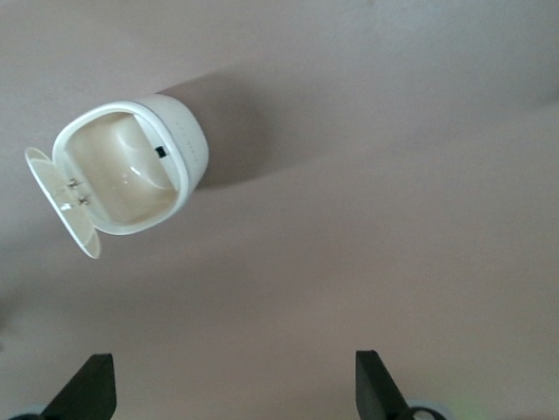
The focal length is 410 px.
The camera is separated from the surface at (416, 52) by 0.469 m.
The distance from the camera to the surface at (142, 340) comes out to 0.652 m.
Along the camera's viewing axis, the surface at (415, 286) is 0.579 m out.
The distance from the camera to the surface at (308, 64) comes out to 0.482 m.
The surface at (13, 0) has a depth from the camera of 0.477 m.
The range from the camera to the surface at (328, 25) is 0.465 m.
